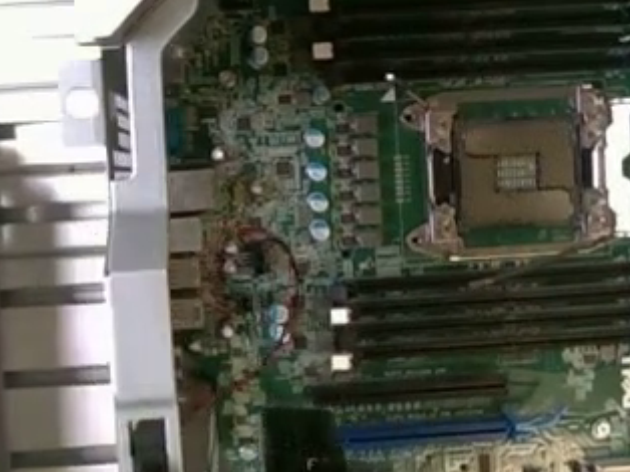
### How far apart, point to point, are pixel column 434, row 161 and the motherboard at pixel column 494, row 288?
0.064 metres

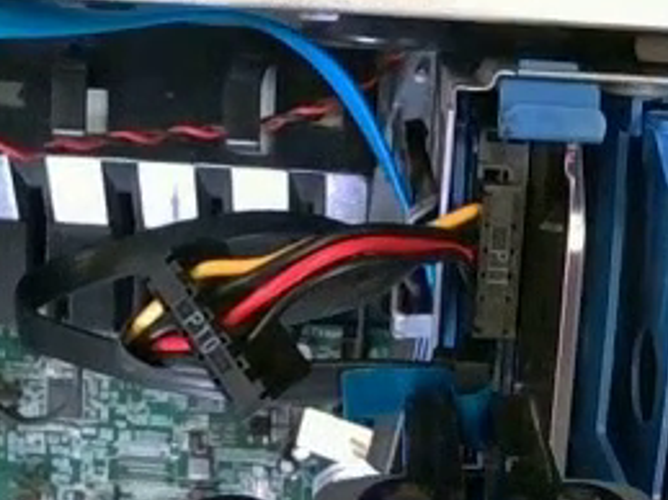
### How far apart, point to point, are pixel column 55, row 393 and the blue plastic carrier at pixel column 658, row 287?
0.203 metres

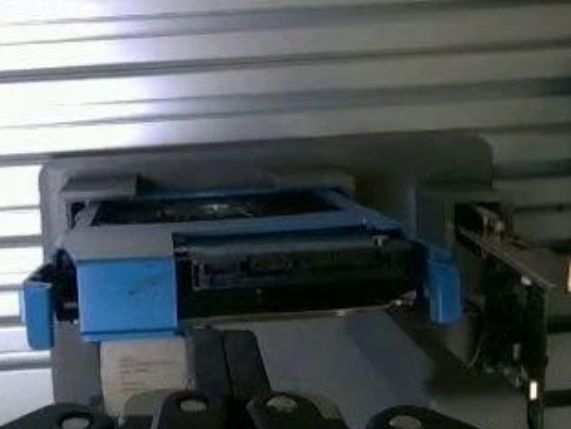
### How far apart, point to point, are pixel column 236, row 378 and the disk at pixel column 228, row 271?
0.071 metres

